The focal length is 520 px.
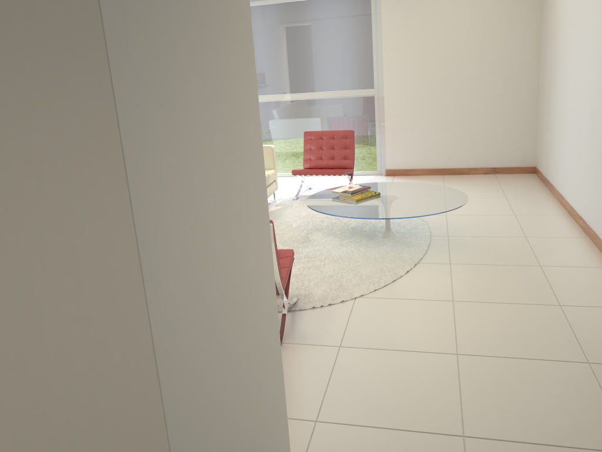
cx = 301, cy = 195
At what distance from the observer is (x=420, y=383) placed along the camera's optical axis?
9.24 feet

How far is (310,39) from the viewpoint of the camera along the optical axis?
298 inches

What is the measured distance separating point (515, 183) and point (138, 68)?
6516 mm

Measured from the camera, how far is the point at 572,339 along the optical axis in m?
3.12

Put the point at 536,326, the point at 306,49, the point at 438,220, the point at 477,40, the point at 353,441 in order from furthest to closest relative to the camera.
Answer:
the point at 306,49
the point at 477,40
the point at 438,220
the point at 536,326
the point at 353,441

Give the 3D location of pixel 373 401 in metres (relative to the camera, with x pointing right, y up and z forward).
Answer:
(0.38, -1.07, 2.70)

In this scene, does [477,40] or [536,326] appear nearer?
[536,326]

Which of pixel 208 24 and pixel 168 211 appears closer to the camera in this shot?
pixel 168 211

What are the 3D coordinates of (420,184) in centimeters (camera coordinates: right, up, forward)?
(125, 11, 543)

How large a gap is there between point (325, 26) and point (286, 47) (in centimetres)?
65

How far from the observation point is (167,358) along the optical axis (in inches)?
44.6

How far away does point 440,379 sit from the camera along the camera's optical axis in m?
2.83

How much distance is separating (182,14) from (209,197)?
450 millimetres

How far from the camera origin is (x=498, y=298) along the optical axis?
3.71 meters

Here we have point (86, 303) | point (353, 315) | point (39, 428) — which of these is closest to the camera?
point (86, 303)

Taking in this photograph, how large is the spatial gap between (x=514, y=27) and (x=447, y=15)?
87cm

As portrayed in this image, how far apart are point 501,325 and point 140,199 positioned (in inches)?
116

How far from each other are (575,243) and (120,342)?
4507mm

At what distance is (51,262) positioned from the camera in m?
1.08

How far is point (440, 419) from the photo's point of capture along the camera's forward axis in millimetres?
2530

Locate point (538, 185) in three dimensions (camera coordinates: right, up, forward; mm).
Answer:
(3005, 121, 6592)

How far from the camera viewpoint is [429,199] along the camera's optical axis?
4.86 m

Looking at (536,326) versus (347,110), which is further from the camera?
(347,110)
